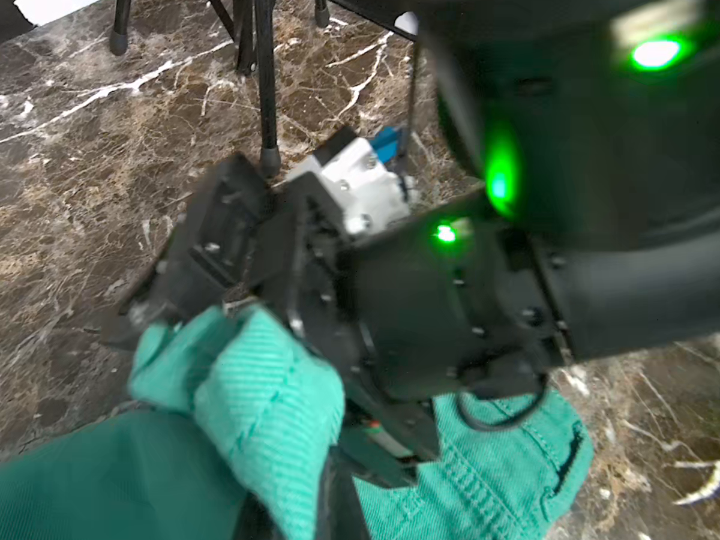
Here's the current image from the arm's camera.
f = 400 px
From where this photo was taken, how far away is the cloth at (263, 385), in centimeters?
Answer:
About 8.3 centimeters
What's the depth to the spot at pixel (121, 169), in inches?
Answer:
About 12.7 inches
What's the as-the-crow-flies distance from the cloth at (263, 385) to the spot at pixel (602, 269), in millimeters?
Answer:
About 79 millimeters
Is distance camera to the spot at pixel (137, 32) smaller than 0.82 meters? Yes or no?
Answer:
Yes
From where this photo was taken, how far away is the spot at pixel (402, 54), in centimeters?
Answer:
About 48.9 centimeters
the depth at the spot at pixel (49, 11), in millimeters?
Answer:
About 416 millimeters
